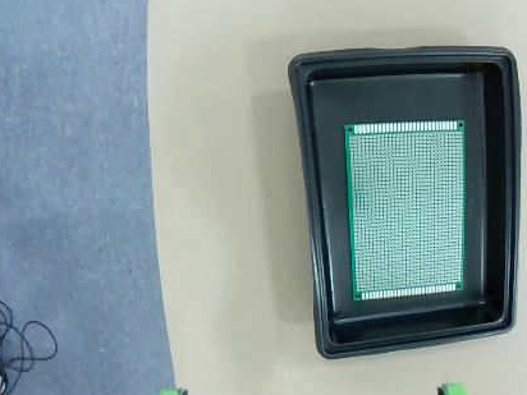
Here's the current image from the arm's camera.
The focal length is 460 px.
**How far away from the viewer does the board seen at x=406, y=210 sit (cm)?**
around 30.0 centimetres

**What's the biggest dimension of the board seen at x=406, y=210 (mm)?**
around 119 millimetres

